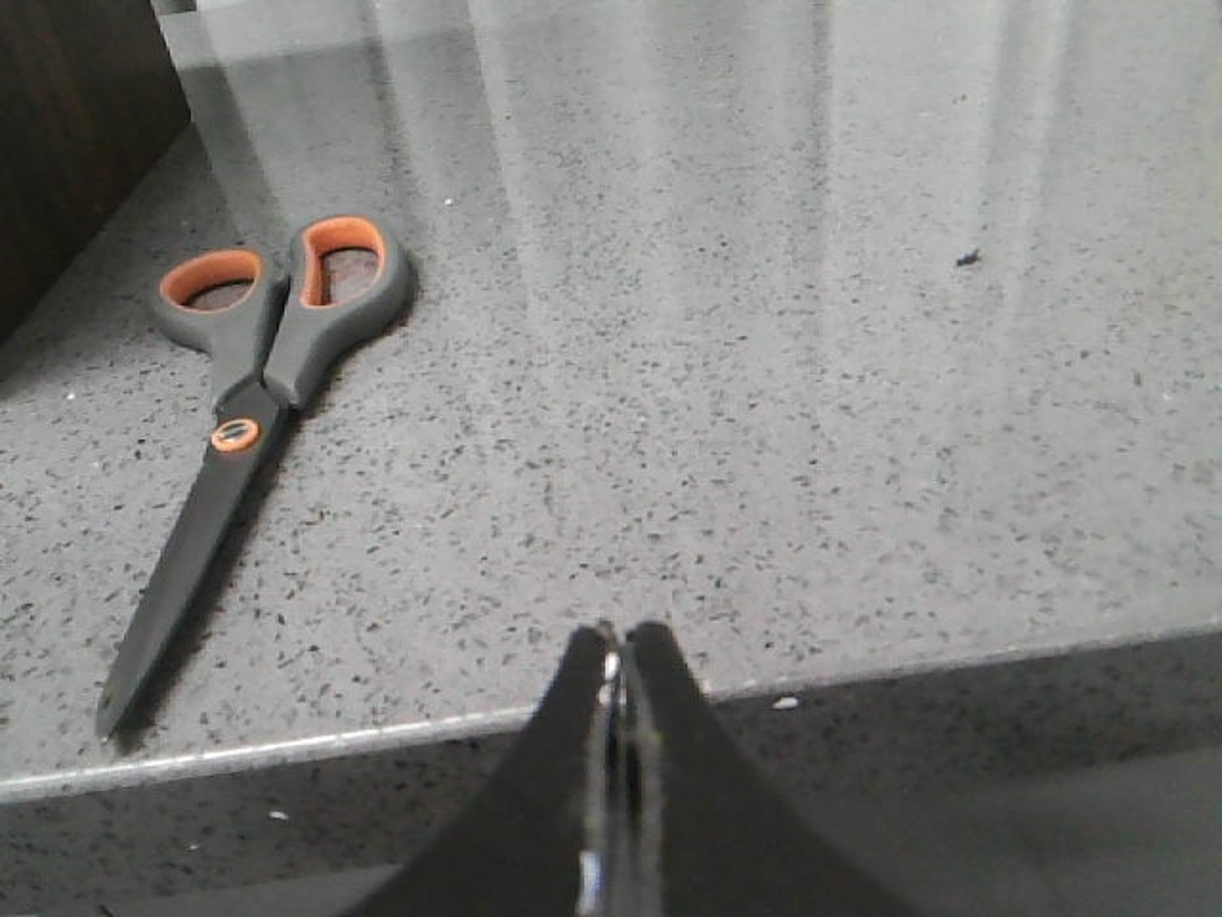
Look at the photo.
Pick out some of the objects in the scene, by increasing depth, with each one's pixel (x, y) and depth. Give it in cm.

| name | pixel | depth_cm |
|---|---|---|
| gray and orange scissors | [272, 342] | 26.1 |
| dark brown box | [90, 90] | 36.1 |

